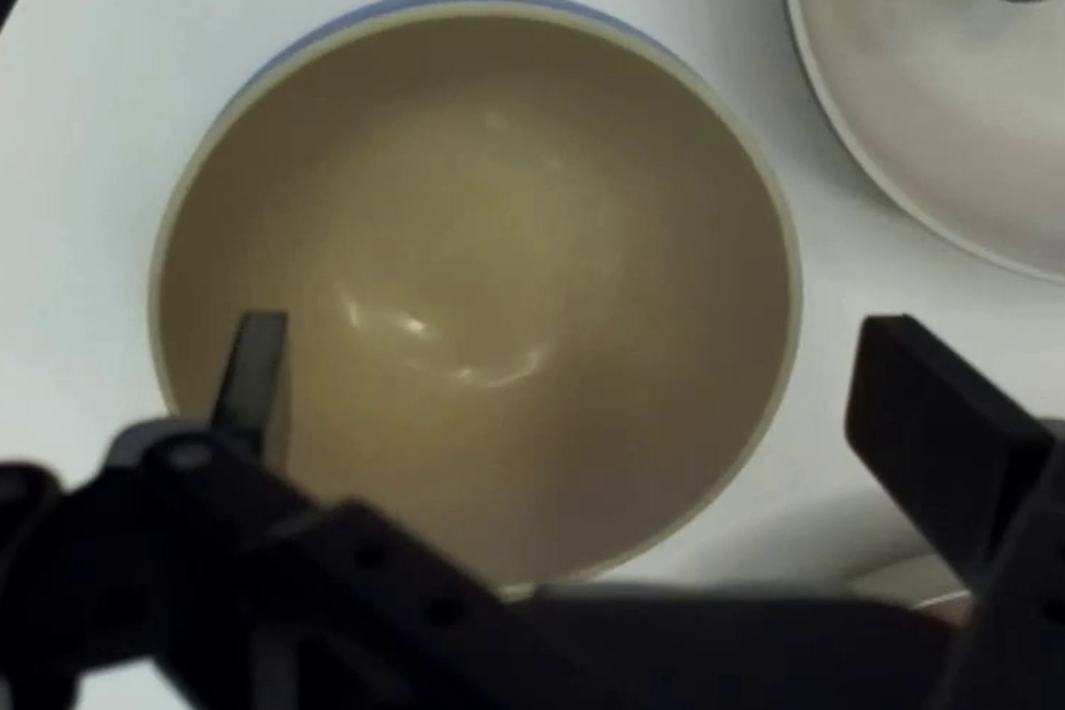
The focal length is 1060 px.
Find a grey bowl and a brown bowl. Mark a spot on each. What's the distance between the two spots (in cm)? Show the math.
Grey bowl: at (462, 7), depth ≈ 22.2 cm
Brown bowl: at (488, 199), depth ≈ 30.2 cm
Offset in the image plane ≈ 4.1 cm
Depth offset = 30.2 − 22.2 = 8.0 cm
Total distance = √(offset in the image plane² + depth offset²) = √(4.1² + 8.0²) = 9.0 cm
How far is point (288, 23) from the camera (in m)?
0.31
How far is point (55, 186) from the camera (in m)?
0.34
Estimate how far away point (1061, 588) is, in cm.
8.7
